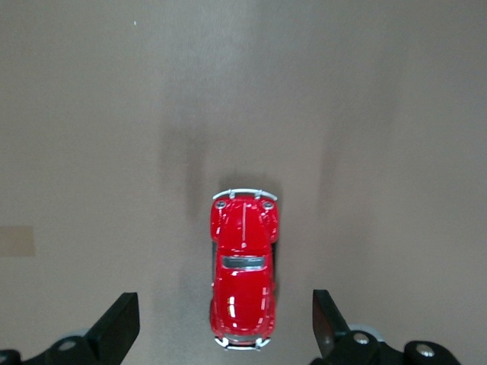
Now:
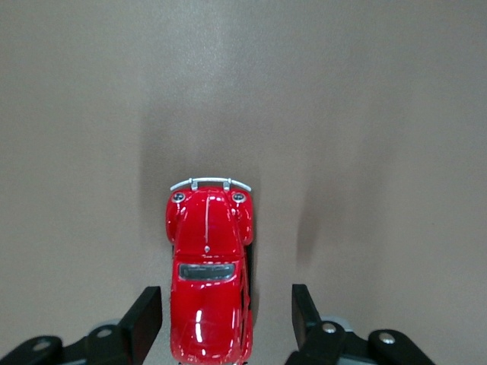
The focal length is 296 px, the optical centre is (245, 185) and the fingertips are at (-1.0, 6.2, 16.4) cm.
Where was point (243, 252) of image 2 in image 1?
[270, 248]
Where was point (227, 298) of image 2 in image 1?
[258, 283]
